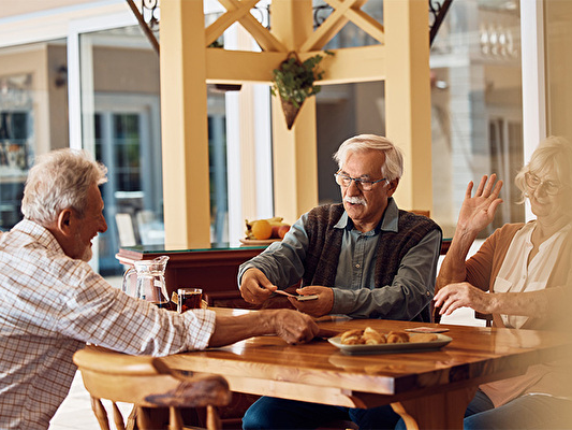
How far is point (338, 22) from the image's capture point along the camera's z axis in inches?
196

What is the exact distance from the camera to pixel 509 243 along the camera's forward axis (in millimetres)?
2655

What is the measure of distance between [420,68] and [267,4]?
1761 mm

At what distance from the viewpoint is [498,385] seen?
7.47 ft

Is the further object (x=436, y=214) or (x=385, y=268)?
(x=436, y=214)

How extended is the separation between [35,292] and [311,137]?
12.8 feet

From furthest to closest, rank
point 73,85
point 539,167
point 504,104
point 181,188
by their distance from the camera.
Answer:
point 73,85
point 504,104
point 181,188
point 539,167

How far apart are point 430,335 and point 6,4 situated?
22.6 ft

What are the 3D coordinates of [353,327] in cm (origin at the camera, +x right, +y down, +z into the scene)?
(20, 33, 226)

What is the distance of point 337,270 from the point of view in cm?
277

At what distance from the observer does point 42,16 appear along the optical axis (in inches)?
308

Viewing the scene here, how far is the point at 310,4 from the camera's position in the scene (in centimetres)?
519

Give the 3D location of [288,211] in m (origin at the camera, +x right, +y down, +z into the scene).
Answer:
(0.02, -0.03, 5.76)

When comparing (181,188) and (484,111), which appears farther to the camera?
(484,111)

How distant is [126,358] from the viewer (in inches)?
57.2

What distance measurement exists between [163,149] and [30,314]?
309 centimetres

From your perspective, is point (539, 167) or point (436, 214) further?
point (436, 214)

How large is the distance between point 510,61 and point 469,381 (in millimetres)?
4836

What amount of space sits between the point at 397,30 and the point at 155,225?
426cm

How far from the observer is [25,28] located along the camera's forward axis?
8.16 meters

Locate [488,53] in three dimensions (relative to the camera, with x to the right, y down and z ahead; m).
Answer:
(1.68, -1.34, 6.44)

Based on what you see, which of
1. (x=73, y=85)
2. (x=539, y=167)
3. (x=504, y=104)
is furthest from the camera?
(x=73, y=85)

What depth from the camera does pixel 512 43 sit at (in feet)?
19.6
